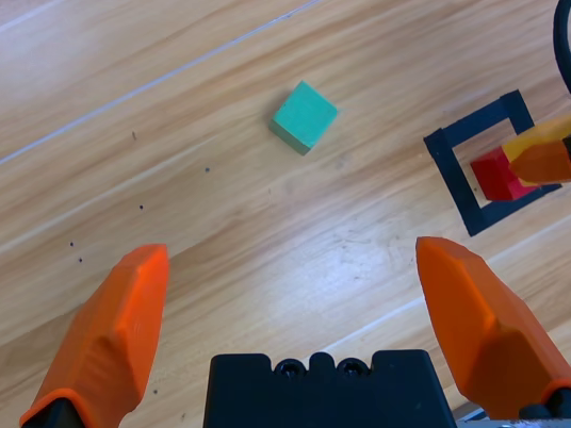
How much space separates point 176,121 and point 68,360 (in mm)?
312

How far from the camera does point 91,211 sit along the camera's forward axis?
36.2 centimetres

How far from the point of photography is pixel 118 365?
0.094m

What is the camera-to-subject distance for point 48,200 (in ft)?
1.175

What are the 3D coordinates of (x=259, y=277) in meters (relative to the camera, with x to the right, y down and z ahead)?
(-0.024, 0.058, 0.378)

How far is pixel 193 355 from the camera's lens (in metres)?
0.371

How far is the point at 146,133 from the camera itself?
0.367 metres

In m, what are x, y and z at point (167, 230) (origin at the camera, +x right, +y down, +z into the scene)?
(-0.105, 0.015, 0.369)

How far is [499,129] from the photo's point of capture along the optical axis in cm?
40.1

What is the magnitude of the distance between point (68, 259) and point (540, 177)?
0.387 meters

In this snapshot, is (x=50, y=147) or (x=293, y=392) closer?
(x=293, y=392)

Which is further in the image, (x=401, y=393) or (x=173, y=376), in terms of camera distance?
(x=173, y=376)

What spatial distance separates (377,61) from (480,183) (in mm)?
147

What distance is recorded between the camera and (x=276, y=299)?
38.0 centimetres

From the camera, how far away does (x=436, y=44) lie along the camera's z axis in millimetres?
394

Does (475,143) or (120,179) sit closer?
(120,179)

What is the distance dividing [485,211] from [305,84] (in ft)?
0.681
